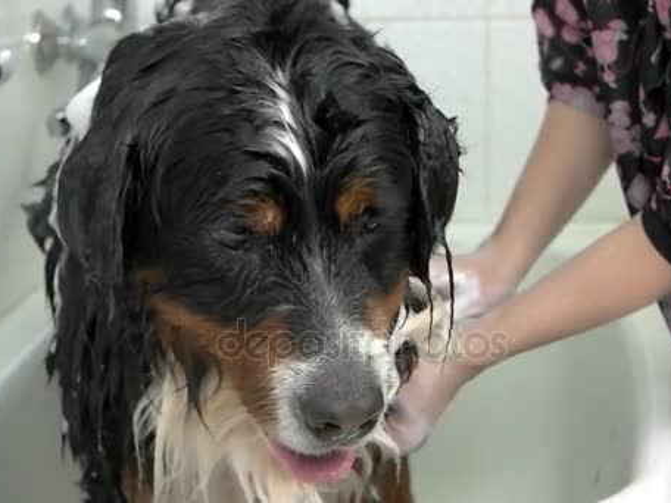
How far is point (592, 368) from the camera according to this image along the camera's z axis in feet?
4.69

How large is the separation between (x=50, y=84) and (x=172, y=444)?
601mm

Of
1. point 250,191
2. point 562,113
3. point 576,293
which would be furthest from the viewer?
point 562,113

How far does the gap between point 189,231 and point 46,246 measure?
36 cm

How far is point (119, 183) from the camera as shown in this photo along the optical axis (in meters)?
0.85

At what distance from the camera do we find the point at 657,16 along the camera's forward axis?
101 centimetres

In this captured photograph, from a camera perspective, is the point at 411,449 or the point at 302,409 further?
the point at 411,449

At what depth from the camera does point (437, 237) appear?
38.9 inches

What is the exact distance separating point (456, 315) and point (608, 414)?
262 mm

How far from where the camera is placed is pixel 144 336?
0.97 meters

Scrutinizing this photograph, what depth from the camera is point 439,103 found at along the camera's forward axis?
178 centimetres

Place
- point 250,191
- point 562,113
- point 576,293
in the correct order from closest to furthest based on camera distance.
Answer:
point 250,191, point 576,293, point 562,113

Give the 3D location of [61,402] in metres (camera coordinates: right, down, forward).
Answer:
(-0.31, 0.17, 1.18)

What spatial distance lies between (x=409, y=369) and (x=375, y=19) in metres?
0.83

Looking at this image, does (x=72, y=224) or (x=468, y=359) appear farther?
(x=468, y=359)

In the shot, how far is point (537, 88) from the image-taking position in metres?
1.74

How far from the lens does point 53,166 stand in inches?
46.4

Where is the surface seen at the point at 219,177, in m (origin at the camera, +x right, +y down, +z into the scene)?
(-0.10, -0.06, 0.86)

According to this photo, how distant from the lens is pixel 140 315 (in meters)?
0.96

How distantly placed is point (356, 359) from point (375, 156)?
176 mm

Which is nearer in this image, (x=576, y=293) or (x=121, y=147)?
(x=121, y=147)

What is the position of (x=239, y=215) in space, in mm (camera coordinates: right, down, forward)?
(-80, -30, 857)

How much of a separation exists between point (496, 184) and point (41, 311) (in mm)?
819
